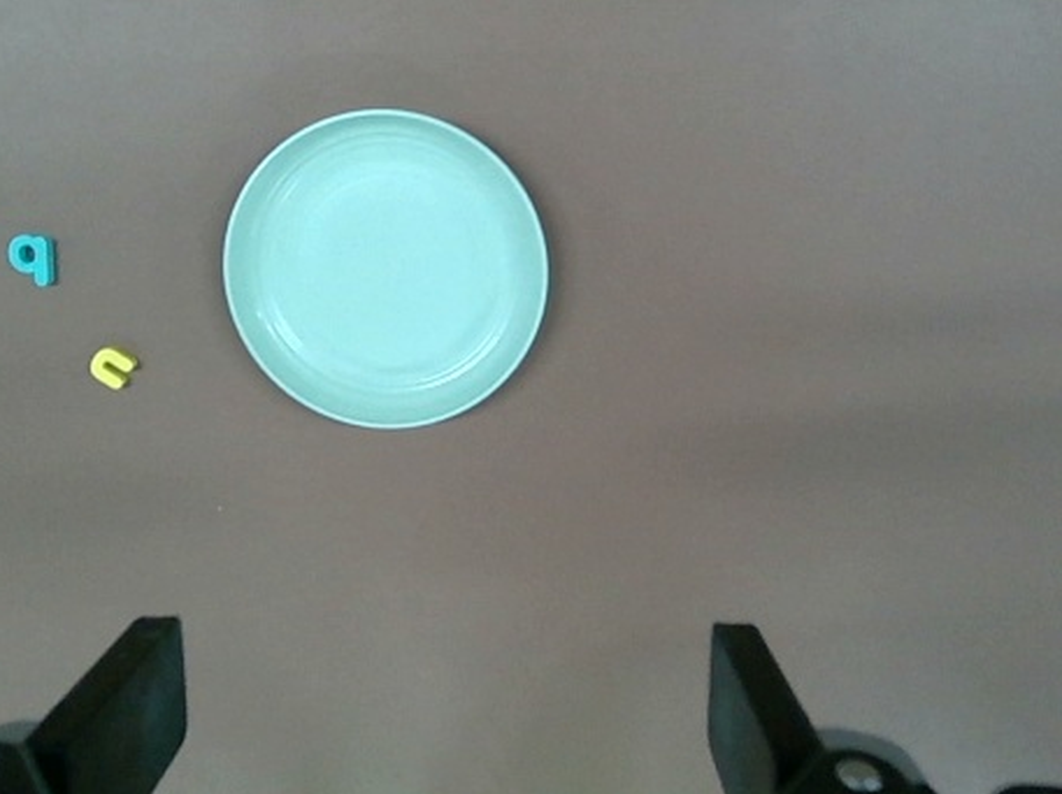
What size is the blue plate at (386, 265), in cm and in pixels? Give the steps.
True size: about 19.9 cm
Opposite edges: (224, 268), (547, 268)
Size in pixels = 547 - 224 = 323 px
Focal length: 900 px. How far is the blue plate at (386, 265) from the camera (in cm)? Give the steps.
Distance from the camera = focal length * true size / size in pixels = 900 * 19.9 / 323 = 55.4 cm
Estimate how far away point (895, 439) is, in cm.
60.2
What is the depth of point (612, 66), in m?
0.55
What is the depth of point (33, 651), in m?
0.64
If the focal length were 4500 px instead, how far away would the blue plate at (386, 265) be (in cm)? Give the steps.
Distance from the camera = focal length * true size / size in pixels = 4500 * 19.9 / 323 = 277.2 cm
